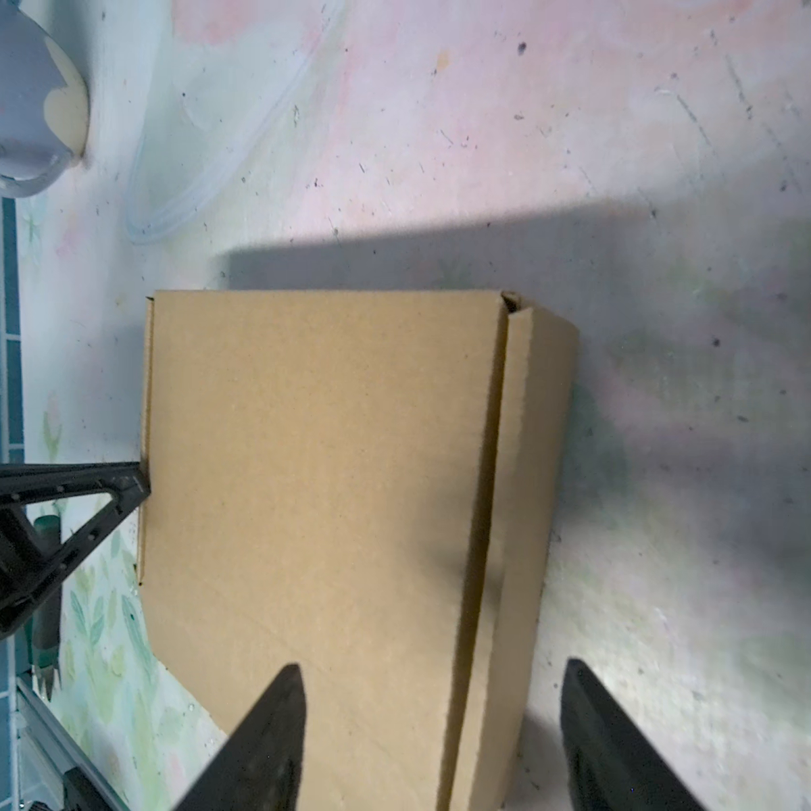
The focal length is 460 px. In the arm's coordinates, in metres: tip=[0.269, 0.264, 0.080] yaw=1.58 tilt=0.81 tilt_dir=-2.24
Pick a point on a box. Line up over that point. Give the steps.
Box: at (355, 424)
Going straight down, the gripper lands at: (494, 634)
Offset right in the picture ≈ -0.044 m
Offset up in the picture ≈ 0.050 m
Picture right, in the arm's axes = (cos(yaw), sin(yaw)) = (cos(1.58), sin(1.58)) = (-0.009, 1.000)
Picture up, in the arm's axes = (-sin(yaw), cos(yaw)) = (-1.000, -0.009)
Move = offset right × picture right + offset up × picture up = -0.044 × (-0.009, 1.000) + 0.050 × (-1.000, -0.009) = (-0.050, -0.044) m
Goal = tip + move = (0.269, 0.264) + (-0.050, -0.044) = (0.219, 0.220) m
Length of the move = √((-0.050)² + (-0.044)²) = 0.067 m
Lined up before moving (within 0.02 m)? 0.067 ≥ 0.02, so no
